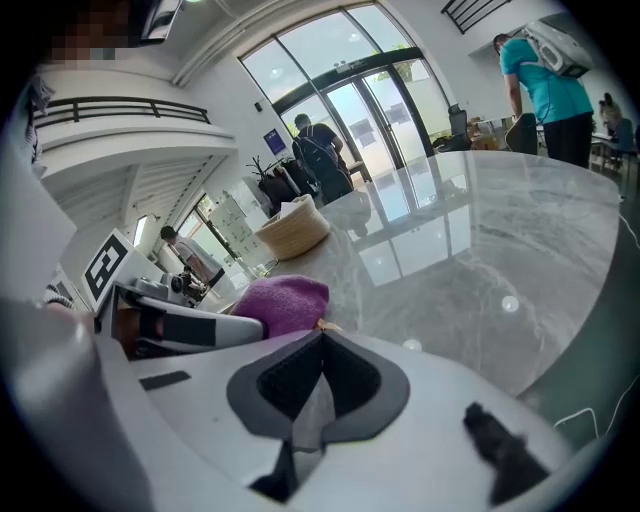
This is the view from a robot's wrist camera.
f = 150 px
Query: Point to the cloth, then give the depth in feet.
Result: column 285, row 301, 0.4 feet
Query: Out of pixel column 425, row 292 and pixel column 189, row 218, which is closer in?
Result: pixel column 425, row 292
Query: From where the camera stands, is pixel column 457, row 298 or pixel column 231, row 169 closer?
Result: pixel column 457, row 298
